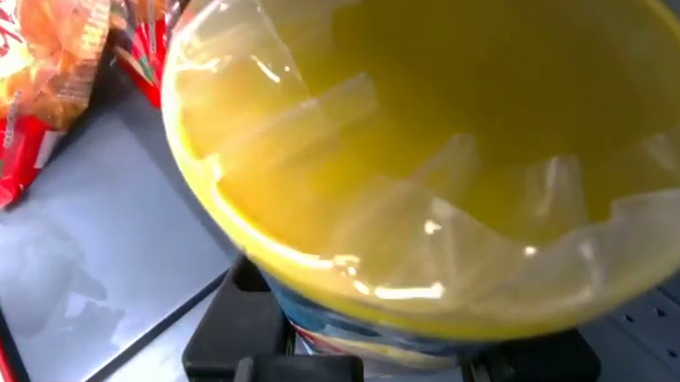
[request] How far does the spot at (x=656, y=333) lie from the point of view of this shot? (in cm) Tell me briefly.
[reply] Close to 19.8 cm.
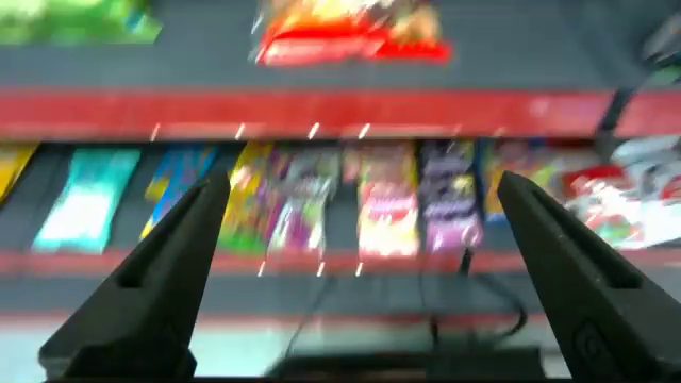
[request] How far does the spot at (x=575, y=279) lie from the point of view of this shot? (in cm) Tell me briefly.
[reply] Close to 8.9 cm.
